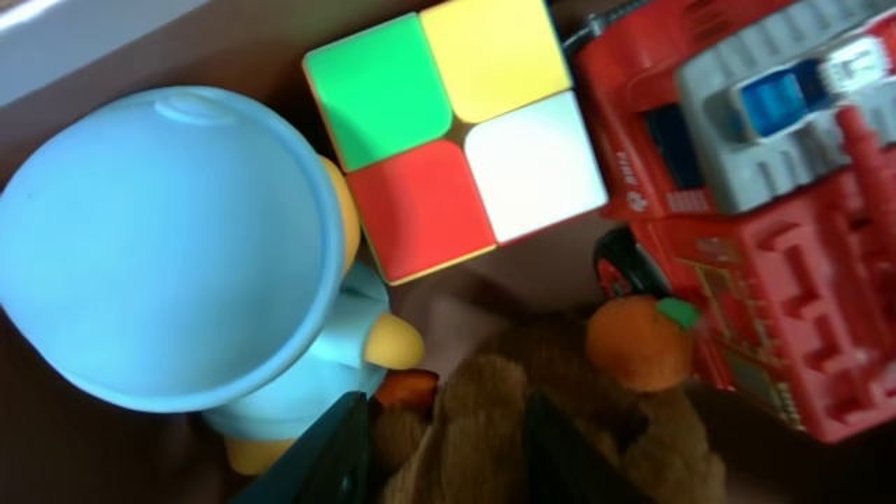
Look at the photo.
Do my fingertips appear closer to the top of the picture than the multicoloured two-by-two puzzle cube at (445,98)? No.
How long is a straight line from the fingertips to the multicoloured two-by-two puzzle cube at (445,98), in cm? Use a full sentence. The distance from the fingertips to the multicoloured two-by-two puzzle cube at (445,98) is 6.4 cm.
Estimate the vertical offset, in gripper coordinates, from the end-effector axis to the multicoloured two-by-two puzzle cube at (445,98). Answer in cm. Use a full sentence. The up/down move of the end effector in its own frame that lines it up with the multicoloured two-by-two puzzle cube at (445,98) is 6.0 cm up.
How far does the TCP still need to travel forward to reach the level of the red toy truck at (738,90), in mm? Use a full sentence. The fingertips would come level with the red toy truck at (738,90) after a forward move of 6 mm.
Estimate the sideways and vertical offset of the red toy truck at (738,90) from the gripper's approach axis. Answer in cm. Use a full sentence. The in-plane displacement from the gripper axis to the red toy truck at (738,90) amounts to 4.8 cm right and 6.4 cm up.
